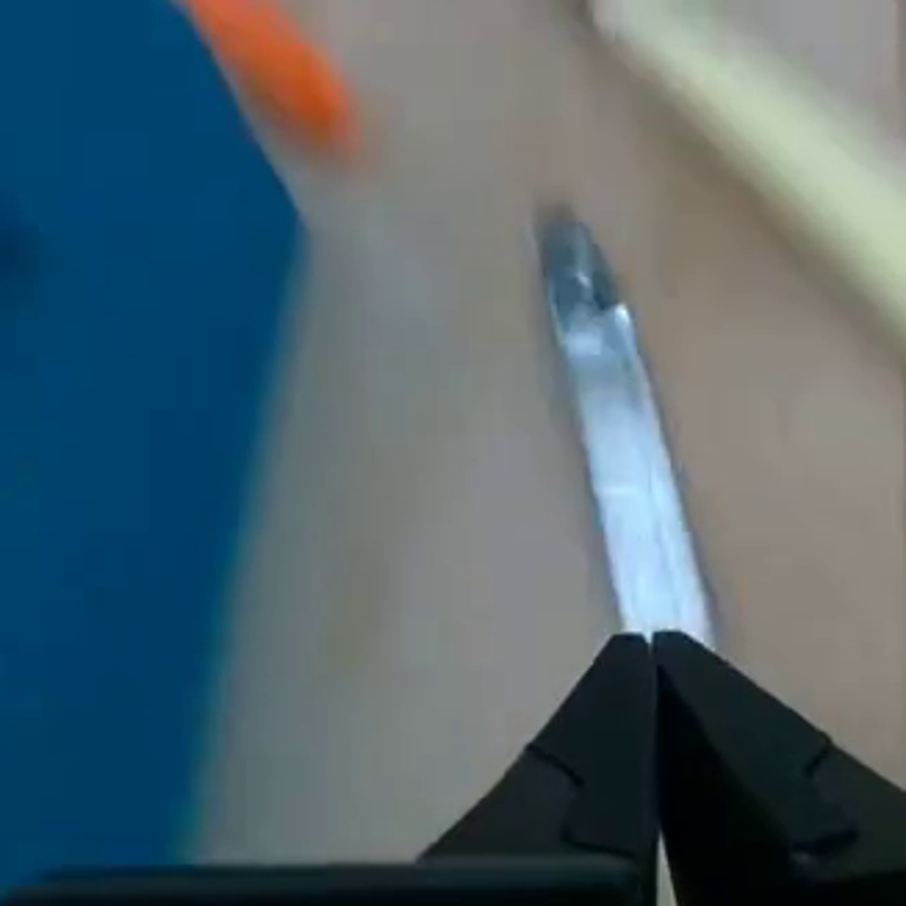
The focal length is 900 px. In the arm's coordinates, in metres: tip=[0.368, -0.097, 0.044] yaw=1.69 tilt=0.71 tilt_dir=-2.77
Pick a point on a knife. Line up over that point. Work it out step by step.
Knife: at (619, 472)
Where the gripper would land: (679, 711)
Error right in the image: about -0.009 m
Error up in the image: about 0.044 m
Image right, in the arm's axes = (cos(yaw), sin(yaw)) = (cos(1.69), sin(1.69)) = (-0.119, 0.993)
Image up, in the arm's axes = (-sin(yaw), cos(yaw)) = (-0.993, -0.119)
Move = error right * image right + error up * image up = -0.009 * (-0.119, 0.993) + 0.044 * (-0.993, -0.119) = (-0.043, -0.014) m
Goal = tip + move = (0.368, -0.097) + (-0.043, -0.014) = (0.325, -0.111) m
Distance to move = sqrt((-0.043)^2 + (-0.014)^2) = 0.045 m
Lined up before moving (within 0.02 m)? 0.045 >= 0.02, so no
